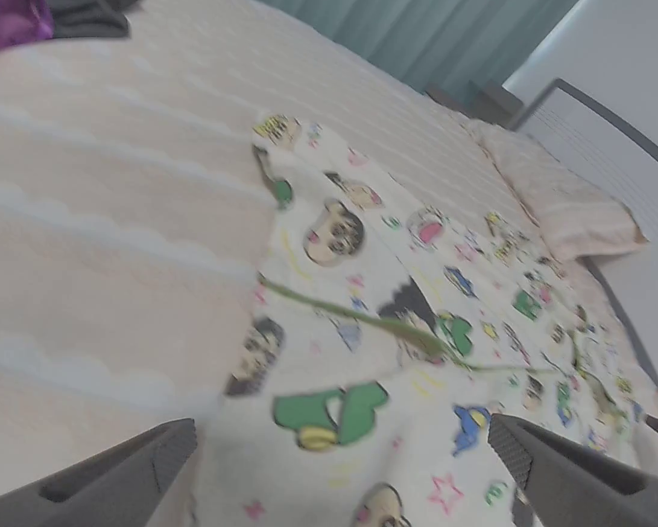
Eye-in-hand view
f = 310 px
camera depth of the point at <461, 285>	29.0 centimeters
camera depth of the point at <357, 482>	12.8 centimeters
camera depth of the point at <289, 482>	11.5 centimeters
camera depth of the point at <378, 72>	98.0 centimeters
